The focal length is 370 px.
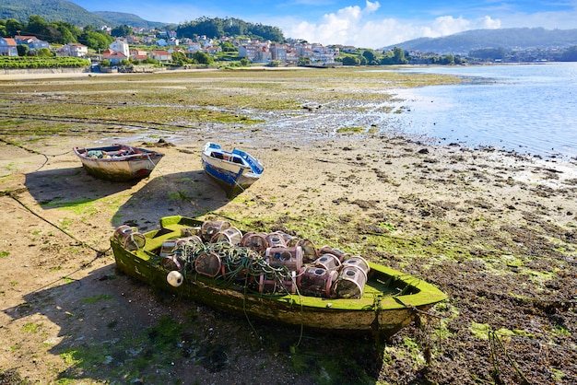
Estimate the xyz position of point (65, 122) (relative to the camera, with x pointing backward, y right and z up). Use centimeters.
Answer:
(-2552, -1547, 490)

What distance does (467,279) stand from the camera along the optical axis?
8164 mm

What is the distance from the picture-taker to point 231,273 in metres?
6.52

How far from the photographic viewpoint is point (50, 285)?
7980 millimetres

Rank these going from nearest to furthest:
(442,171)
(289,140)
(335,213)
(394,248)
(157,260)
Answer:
(157,260) < (394,248) < (335,213) < (442,171) < (289,140)

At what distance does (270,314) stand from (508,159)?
1592 centimetres

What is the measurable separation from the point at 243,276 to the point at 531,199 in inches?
431

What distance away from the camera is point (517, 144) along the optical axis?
814 inches

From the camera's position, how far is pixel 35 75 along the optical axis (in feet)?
232

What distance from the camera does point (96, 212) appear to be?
38.3 feet

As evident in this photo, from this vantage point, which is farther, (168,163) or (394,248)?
(168,163)

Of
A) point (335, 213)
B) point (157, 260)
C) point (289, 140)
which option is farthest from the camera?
point (289, 140)

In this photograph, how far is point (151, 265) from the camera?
23.7 feet

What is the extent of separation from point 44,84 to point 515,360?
214 ft

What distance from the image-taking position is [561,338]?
21.2 ft

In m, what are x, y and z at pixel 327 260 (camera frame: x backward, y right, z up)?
(-6.70, 0.71, -1.24)

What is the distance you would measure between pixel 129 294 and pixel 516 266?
346 inches

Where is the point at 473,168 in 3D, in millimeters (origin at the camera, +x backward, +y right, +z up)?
(-16156, 8132, 1075)

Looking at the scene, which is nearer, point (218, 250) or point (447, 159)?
point (218, 250)

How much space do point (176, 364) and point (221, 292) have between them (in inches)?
52.1

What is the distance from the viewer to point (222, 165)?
41.2ft

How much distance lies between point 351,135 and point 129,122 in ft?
50.1
